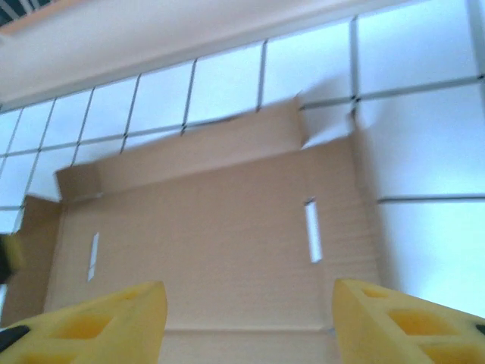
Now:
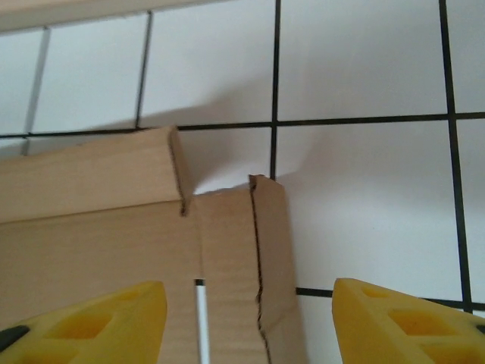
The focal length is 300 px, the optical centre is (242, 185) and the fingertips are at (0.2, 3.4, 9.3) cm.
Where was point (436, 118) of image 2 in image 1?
[469, 83]
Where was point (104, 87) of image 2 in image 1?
[235, 90]
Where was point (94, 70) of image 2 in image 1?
[227, 81]
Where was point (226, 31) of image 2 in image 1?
[320, 46]
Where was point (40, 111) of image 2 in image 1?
[191, 110]
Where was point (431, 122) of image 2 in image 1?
[466, 86]
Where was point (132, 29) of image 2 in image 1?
[252, 52]
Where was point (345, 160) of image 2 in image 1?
[408, 115]
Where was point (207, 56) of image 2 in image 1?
[307, 63]
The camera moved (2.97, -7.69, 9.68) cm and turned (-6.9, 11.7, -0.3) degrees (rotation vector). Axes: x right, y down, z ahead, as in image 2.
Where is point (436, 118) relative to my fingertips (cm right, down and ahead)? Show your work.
In image 1: (469, 83)
Lens distortion: small
Without the rotation = (469, 83) rotated by (6.9, -11.7, 0.3) degrees = (393, 57)
Parallax in y = 57 - 118 = -61 px
Pixels from centre = 57 - 185 = -128 px
Depth = (focal length * move down - pixels from centre * move ahead) / parallax = (300 * (-7.69) - (-128) * 9.68) / (-61) = (-2307 - (-1239.04)) / (-61) = -1067.96 / (-61) = 17.5 cm
Right of the camera = (x - centre x) * depth / focal length = (436 - 242) * 17.5 / 300 = 11.3 cm
Down from the camera = (y - centre y) * depth / focal length = (118 - 185) * 17.5 / 300 = -3.9 cm
Offset = (right, down, depth) - fingertips = (11.3, -3.9, 17.5) - (0.2, 3.4, 9.3) = (11.1, -7.3, 8.2) cm
Is that point where the fingertips would close? no
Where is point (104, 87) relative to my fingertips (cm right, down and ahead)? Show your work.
In image 1: (235, 90)
Lens distortion: small
Without the rotation = (235, 90) rotated by (6.9, -11.7, 0.3) degrees = (171, 45)
Parallax in x = 171 - 104 = 67 px
Pixels from centre = 171 - 242 = -71 px
Depth = (focal length * move right - pixels from centre * move ahead) / parallax = (300 * 2.97 - (-71) * 9.68) / 67 = (891 - (-687.28)) / 67 = 1578.28 / 67 = 23.6 cm
Right of the camera = (x - centre x) * depth / focal length = (104 - 242) * 23.6 / 300 = -10.9 cm
Down from the camera = (y - centre y) * depth / focal length = (87 - 185) * 23.6 / 300 = -7.7 cm
Offset = (right, down, depth) - fingertips = (-10.9, -7.7, 23.6) - (0.2, 3.4, 9.3) = (-11.1, -11.1, 14.3) cm
Is that point where the fingertips would close? no
